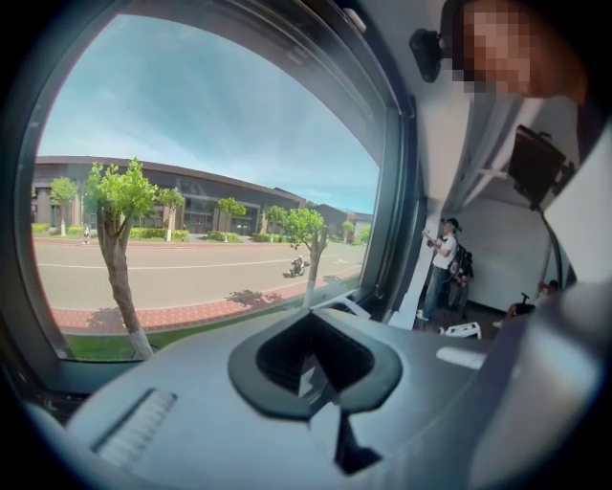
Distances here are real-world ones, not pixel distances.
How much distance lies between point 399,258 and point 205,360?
0.57m

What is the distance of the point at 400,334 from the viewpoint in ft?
0.21

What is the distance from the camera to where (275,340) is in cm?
7.0

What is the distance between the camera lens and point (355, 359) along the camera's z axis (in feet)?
0.21

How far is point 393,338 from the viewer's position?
0.206 ft

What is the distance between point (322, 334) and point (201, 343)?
7.3cm

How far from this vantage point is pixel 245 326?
7.7 cm

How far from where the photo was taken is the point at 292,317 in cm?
9.2

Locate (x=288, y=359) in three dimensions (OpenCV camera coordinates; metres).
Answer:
(-0.012, 0.073, 0.077)

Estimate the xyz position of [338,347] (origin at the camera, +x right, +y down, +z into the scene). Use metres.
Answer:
(0.019, 0.063, 0.075)

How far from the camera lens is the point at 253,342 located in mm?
63

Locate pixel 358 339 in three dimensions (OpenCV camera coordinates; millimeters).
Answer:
(27, 51, 66)

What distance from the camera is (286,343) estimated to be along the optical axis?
0.08 meters

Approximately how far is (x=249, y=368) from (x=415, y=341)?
8.1 cm

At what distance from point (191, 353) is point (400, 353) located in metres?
0.10

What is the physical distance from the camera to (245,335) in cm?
6.8
